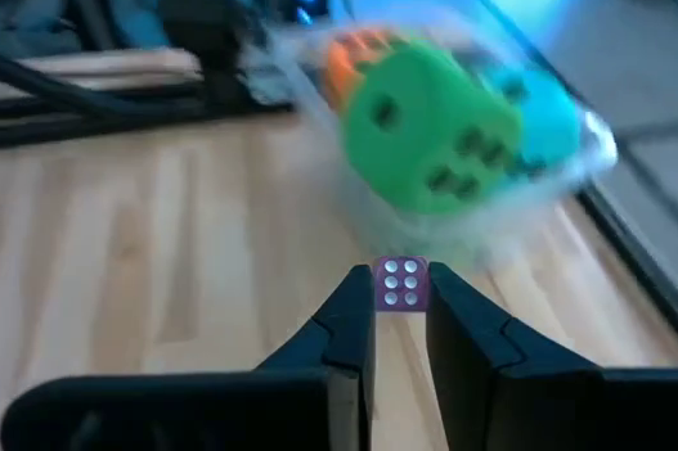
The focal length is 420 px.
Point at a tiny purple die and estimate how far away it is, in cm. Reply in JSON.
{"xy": [402, 271], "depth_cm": 10.5}
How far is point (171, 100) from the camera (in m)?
0.514
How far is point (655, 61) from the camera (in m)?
2.257
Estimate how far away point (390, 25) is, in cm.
36.3
